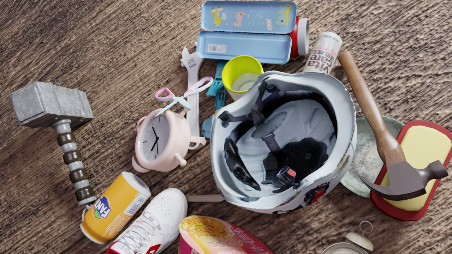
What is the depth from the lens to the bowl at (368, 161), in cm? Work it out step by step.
Edges: (384, 115), (348, 189)
Actual size across the line of sight ≈ 15.1 cm
Apparent size = √((384 − 348)² + (189 − 115)²) = 82 px
Focal length ≈ 320 px
Distance from the camera = focal length × actual size / apparent size = 320 × 15.1 / 82 = 58.9 cm
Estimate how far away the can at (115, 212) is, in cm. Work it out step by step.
Edges: (141, 179), (88, 238)
Actual size across the line of sight ≈ 16.7 cm
Apparent size = √((141 − 88)² + (238 − 179)²) = 79 px
Distance from the camera = focal length × actual size / apparent size = 320 × 16.7 / 79 = 67.6 cm
